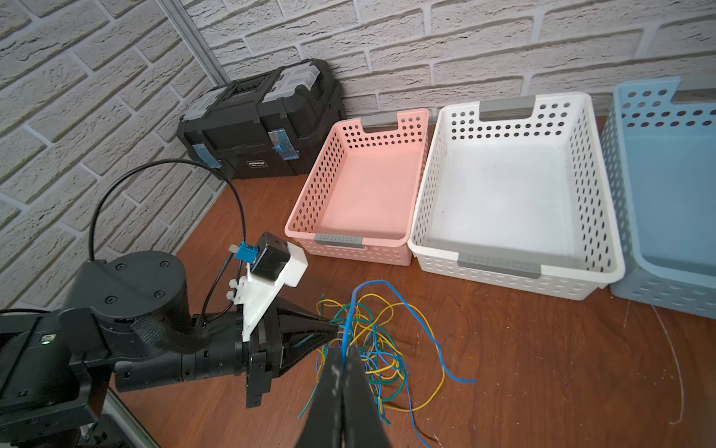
Query: Could you check which is nearer to the camera, the spot at pixel x=84, y=171 or the spot at pixel x=603, y=397?
Result: the spot at pixel x=603, y=397
Query: Could you check which is nearer to the camera, the spot at pixel x=624, y=78 or the spot at pixel x=214, y=205?
Result: the spot at pixel x=624, y=78
Query: Could you check which is nearer to the camera, the spot at pixel x=426, y=227 or the spot at pixel x=354, y=175?
Result: the spot at pixel x=426, y=227
Query: The spot at pixel x=261, y=115 closer than 8.3 inches to the lens? Return a boolean.
Result: false
Query: How far is the spot at pixel x=214, y=205 located from the spot at pixel x=84, y=171 in inches?
Result: 10.1 inches
